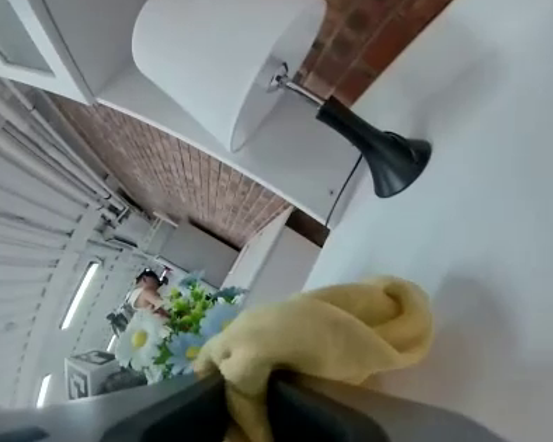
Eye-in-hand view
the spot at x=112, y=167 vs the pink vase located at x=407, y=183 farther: Not in this picture.
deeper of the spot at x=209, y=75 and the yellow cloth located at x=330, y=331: The spot at x=209, y=75.
